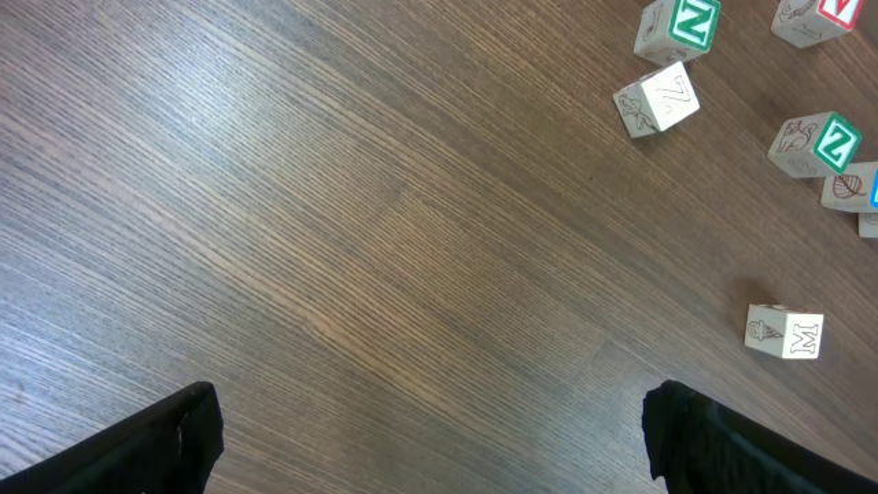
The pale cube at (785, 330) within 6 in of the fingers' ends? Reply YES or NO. NO
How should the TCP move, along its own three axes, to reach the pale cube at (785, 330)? right: 8.8 in, down: 3.9 in, forward: 6.4 in
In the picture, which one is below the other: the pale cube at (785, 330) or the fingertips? the fingertips
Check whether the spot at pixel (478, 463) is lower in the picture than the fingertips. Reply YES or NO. YES
